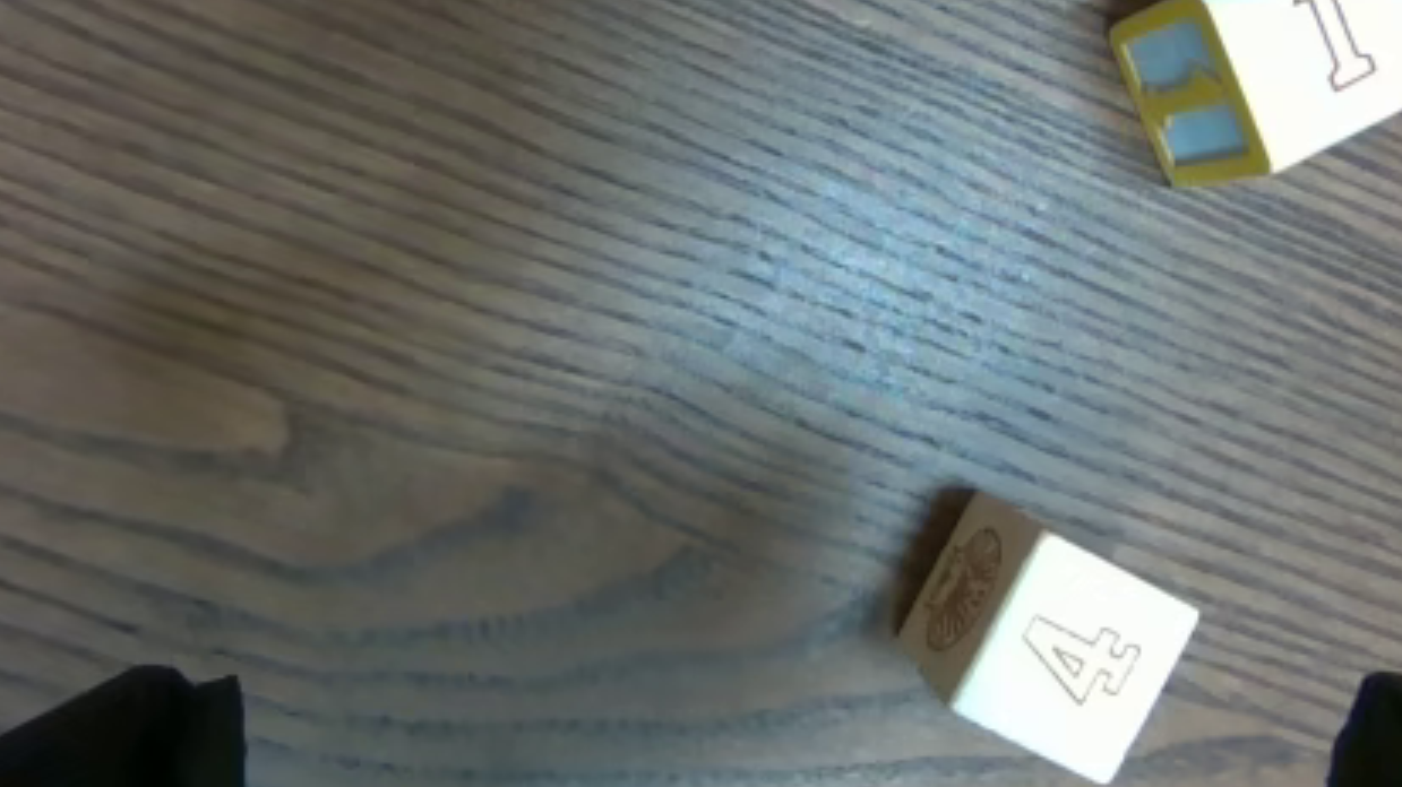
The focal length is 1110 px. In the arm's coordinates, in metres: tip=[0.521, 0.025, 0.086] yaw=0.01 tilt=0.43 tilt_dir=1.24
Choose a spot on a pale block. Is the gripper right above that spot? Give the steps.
Pale block: at (1047, 636)
Spot straight below the gripper: (657, 524)
Error right in the image: about 0.055 m
Error up in the image: about -0.012 m
Image right, in the arm's axes = (cos(yaw), sin(yaw)) = (cos(0.01), sin(0.01)) = (1.000, 0.010)
Image up, in the arm's axes = (-sin(yaw), cos(yaw)) = (-0.010, 1.000)
Move = error right * image right + error up * image up = 0.055 * (1.000, 0.010) + (-0.012) * (-0.010, 1.000) = (0.055, -0.011) m
Target = tip + move = (0.521, 0.025) + (0.055, -0.011) = (0.576, 0.014) m
Length of the move = sqrt(0.055^2 + (-0.011)^2) = 0.056 m
Lined up (within 0.02 m)? 0.056 >= 0.02, so no
